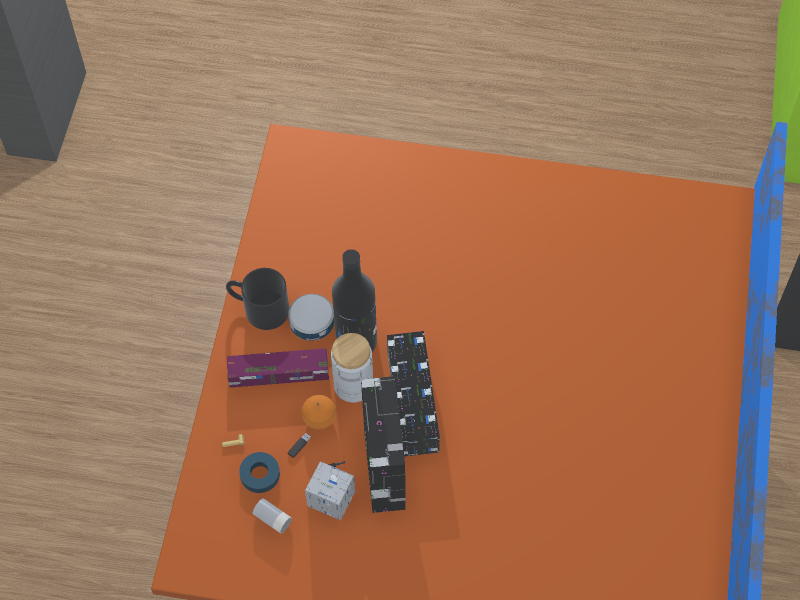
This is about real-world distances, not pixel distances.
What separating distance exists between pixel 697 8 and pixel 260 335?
2131 mm

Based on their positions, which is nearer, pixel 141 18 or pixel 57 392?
pixel 57 392

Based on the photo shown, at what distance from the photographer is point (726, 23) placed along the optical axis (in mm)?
4447

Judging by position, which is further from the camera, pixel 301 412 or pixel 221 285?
pixel 221 285

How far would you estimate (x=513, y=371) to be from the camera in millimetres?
2858

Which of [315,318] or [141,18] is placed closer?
[315,318]

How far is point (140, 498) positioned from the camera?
3.741 m

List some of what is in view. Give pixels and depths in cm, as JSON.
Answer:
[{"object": "battery", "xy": [272, 515], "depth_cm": 268.7}]

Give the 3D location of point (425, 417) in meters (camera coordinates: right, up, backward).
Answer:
(0.045, -0.207, -2.740)

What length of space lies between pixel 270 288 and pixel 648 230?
2.414ft

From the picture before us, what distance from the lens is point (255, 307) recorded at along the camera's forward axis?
2835mm

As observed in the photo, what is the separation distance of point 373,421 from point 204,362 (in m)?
1.403

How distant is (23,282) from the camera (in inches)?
159.03

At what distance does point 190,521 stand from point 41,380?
4.293ft

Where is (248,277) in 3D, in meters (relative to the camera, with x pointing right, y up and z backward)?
(-0.279, 0.041, -2.865)

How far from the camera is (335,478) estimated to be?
2678mm

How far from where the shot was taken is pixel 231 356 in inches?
111.47

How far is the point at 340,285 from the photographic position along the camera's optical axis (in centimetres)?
269.5
